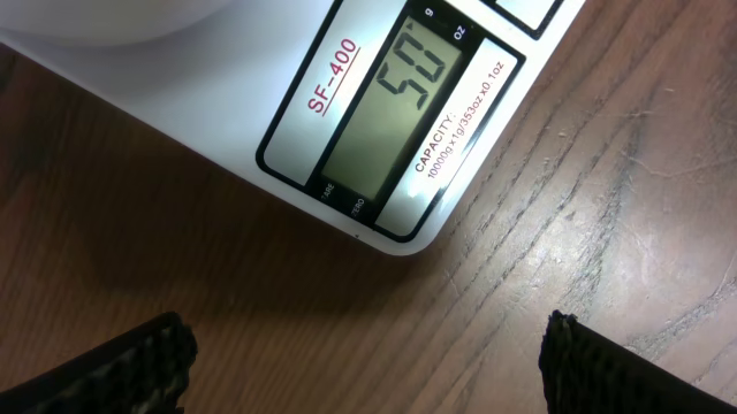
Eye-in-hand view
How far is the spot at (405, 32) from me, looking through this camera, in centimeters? About 10.9 centimeters.
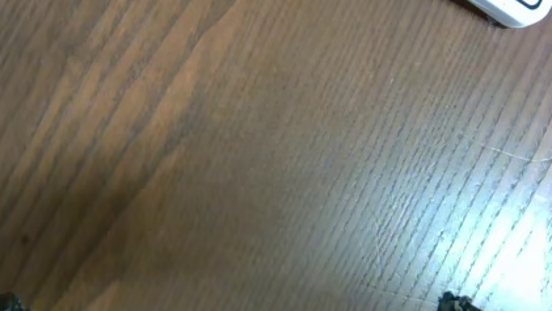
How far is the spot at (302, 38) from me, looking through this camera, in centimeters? About 22.0 centimeters.
